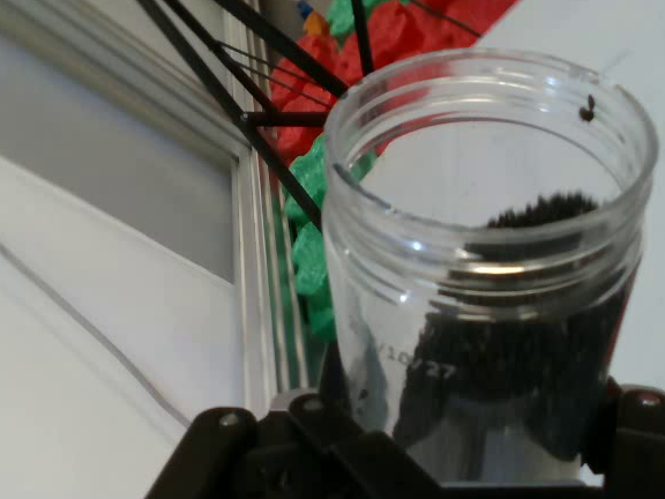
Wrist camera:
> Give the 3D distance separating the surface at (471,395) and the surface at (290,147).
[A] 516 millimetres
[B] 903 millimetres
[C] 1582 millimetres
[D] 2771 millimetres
[B] 903 millimetres
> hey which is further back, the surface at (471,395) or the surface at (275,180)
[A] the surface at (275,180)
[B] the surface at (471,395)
[A] the surface at (275,180)
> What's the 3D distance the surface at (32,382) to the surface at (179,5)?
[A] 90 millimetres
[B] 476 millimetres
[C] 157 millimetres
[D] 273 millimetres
[B] 476 millimetres
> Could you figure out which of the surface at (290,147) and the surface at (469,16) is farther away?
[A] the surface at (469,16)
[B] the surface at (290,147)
[B] the surface at (290,147)
